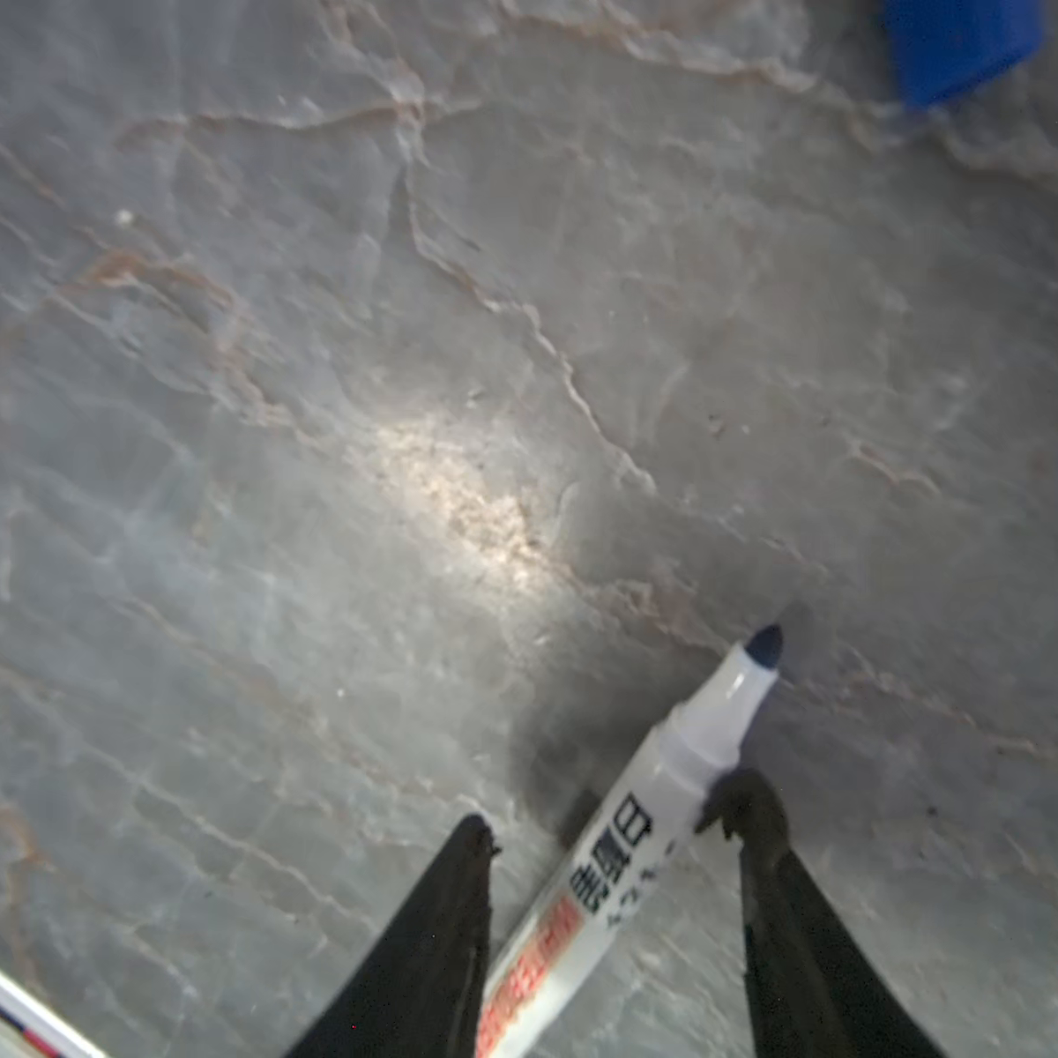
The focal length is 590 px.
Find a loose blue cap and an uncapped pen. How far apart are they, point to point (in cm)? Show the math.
Loose blue cap: at (957, 41), depth ≈ 6.0 cm
Uncapped pen: at (711, 725), depth ≈ 9.1 cm
Offset in the image plane ≈ 7.8 cm
Depth offset = 9.1 - 6.0 = 3.1 cm
Total distance = √(offset in the image plane² + depth offset²) = √(7.8² + 3.1²) = 8.4 cm
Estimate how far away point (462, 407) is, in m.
0.088
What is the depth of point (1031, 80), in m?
0.069
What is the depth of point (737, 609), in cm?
9.0
